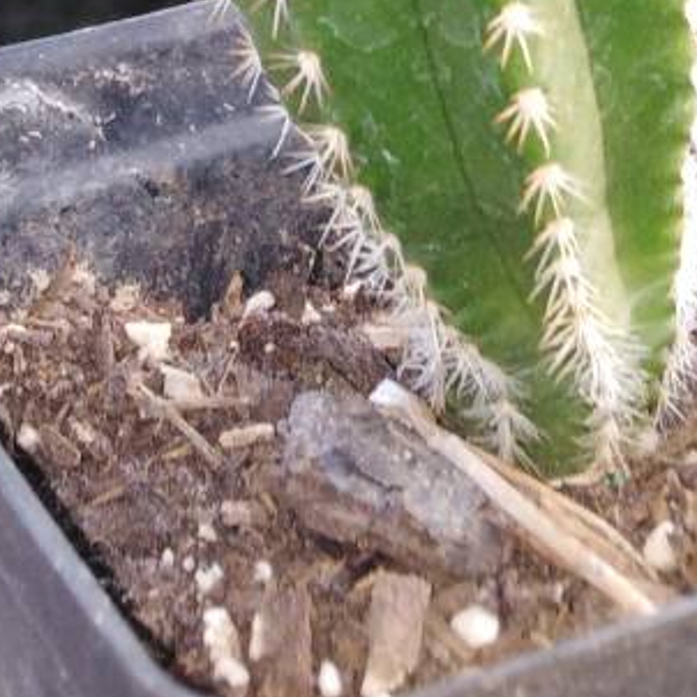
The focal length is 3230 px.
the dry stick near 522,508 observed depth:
0.26 m.
